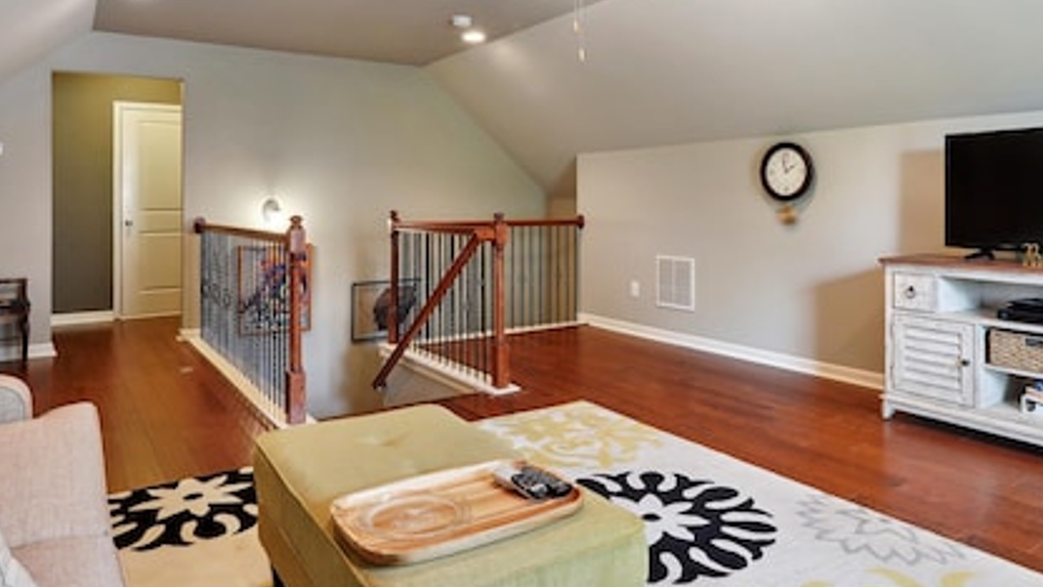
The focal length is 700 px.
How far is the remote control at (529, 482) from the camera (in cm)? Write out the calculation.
Edge pixels: (494, 472), (571, 494)
True span across the view ≈ 19.2 cm
Span in the image = √((571 − 494)² + (494 − 472)²) = 80 px
Depth = focal length × true span ÷ span in the image = 700 × 19.2 ÷ 80 = 168.0 cm
